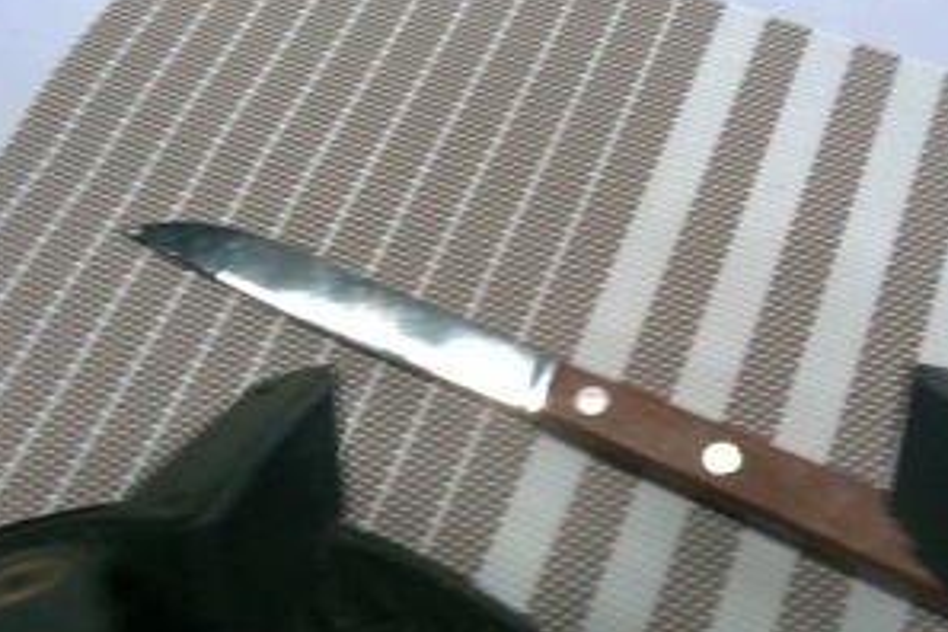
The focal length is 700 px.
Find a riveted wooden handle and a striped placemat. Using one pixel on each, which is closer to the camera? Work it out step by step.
Riveted wooden handle: pixel (783, 496), depth: about 13.0 cm
Striped placemat: pixel (761, 212), depth: about 15.9 cm
Compare the depths: 13.0 < 15.9
Answer: riveted wooden handle
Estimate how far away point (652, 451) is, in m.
0.134
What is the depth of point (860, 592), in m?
0.134
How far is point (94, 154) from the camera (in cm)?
17.0
